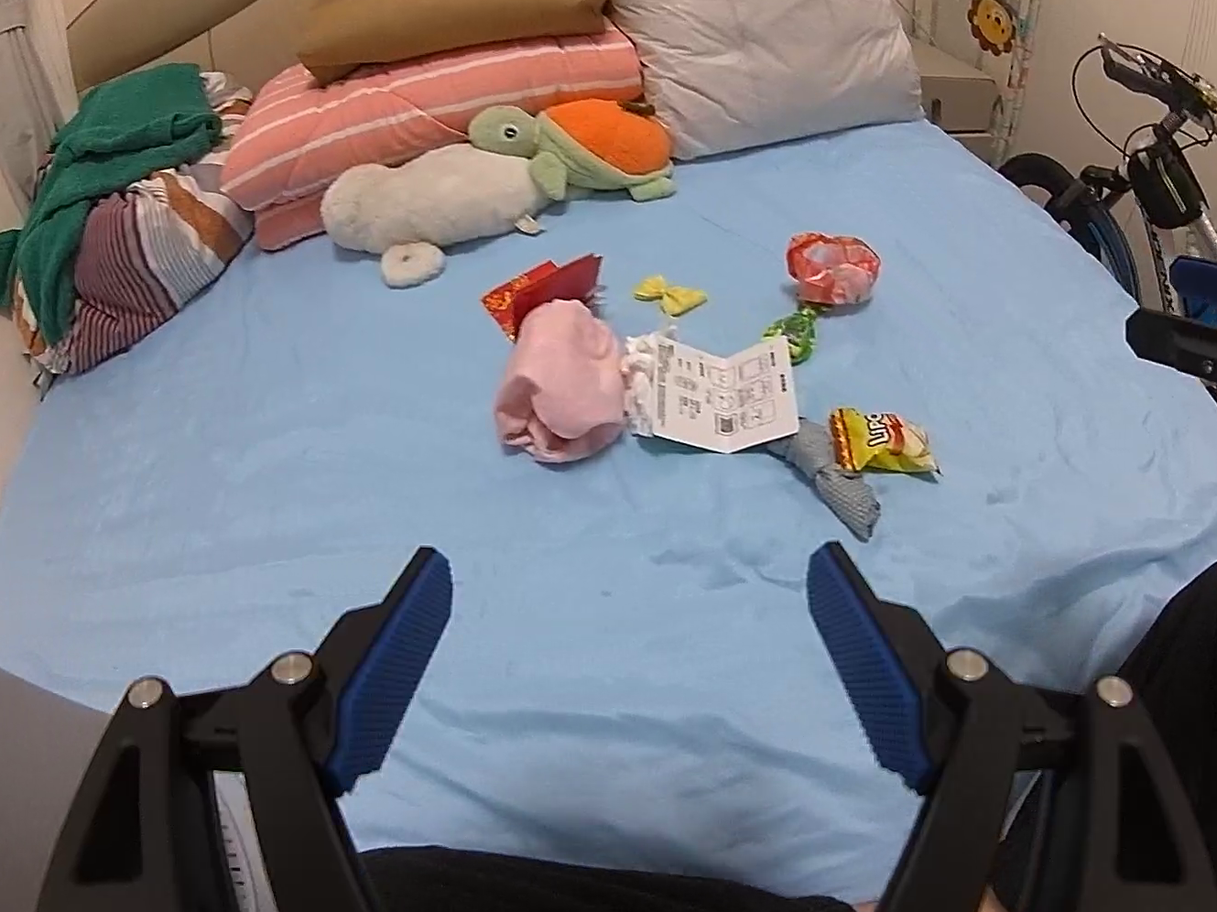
Q1. Cutting the photo along a vertical line between the plush turtle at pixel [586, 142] and the orange-and-white plastic wrapper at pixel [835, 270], which half, left or right, would the plush turtle end up in? Return JSON.
A1. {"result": "left"}

Q2. If this photo were mirrored by mistake, on which side of the plush turtle would the orange-and-white plastic wrapper appear, left or right? Return JSON.
A2. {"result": "left"}

